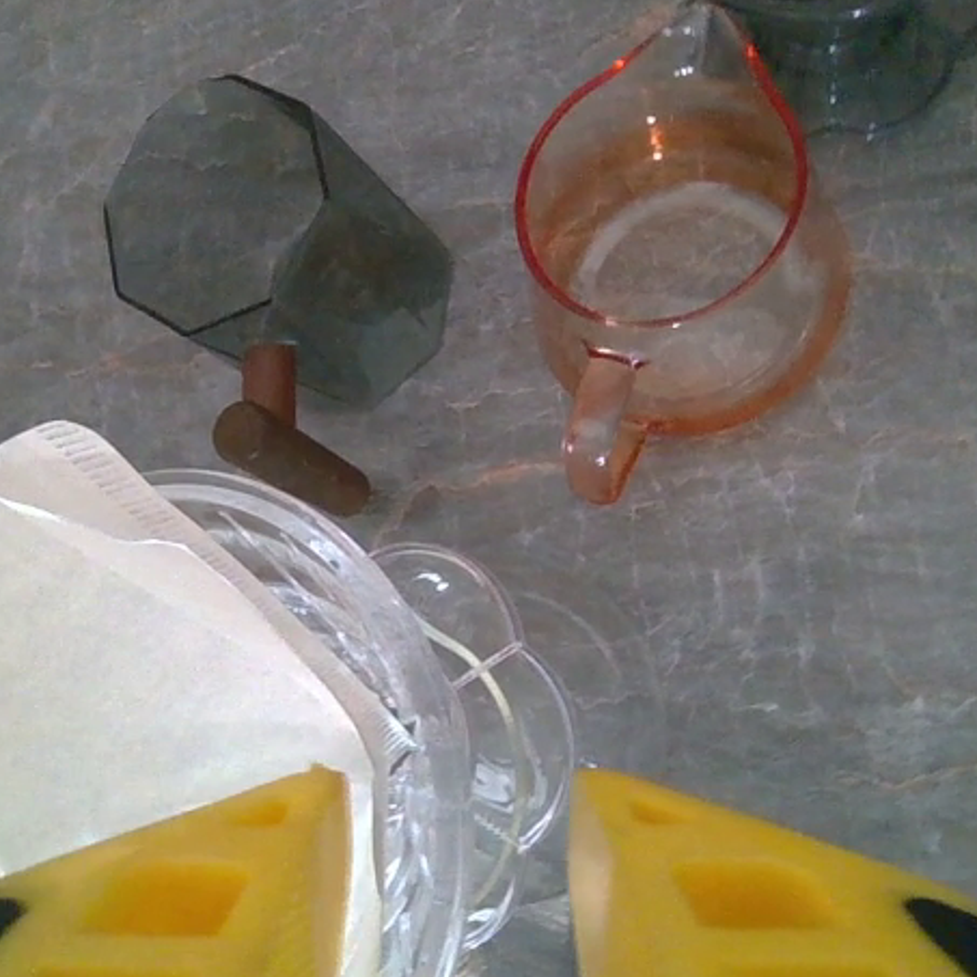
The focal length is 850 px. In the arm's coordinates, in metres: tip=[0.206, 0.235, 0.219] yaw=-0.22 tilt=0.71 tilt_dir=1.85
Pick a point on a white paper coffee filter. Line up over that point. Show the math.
White paper coffee filter: at (39, 652)
Where the gripper would land: (695, 686)
Error right in the image ~ -0.068 m
Error up in the image ~ 0.017 m
Image right, in the arm's axes = (cos(yaw), sin(yaw)) = (cos(-0.22), sin(-0.22)) = (0.976, -0.218)
Image up, in the arm's axes = (-sin(yaw), cos(yaw)) = (0.218, 0.976)
Move = error right * image right + error up * image up = -0.068 * (0.976, -0.218) + 0.017 * (0.218, 0.976) = (-0.063, 0.031) m
Target = tip + move = (0.206, 0.235) + (-0.063, 0.031) = (0.143, 0.266) m
Distance to move = sqrt((-0.063)**2 + 0.031**2) = 0.070 m
Lined up before moving (within 0.02 m)? 0.070 >= 0.02, so no
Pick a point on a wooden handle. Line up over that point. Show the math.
Wooden handle: at (283, 453)
Where the gripper would land: (695, 686)
Error right in the image ~ -0.107 m
Error up in the image ~ 0.072 m
Image right, in the arm's axes = (cos(yaw), sin(yaw)) = (cos(-0.22), sin(-0.22)) = (0.976, -0.218)
Image up, in the arm's axes = (-sin(yaw), cos(yaw)) = (0.218, 0.976)
Move = error right * image right + error up * image up = -0.107 * (0.976, -0.218) + 0.072 * (0.218, 0.976) = (-0.089, 0.094) m
Target = tip + move = (0.206, 0.235) + (-0.089, 0.094) = (0.117, 0.329) m
Distance to move = sqrt((-0.089)**2 + 0.094**2) = 0.129 m
Lined up before moving (within 0.02 m)? 0.129 >= 0.02, so no
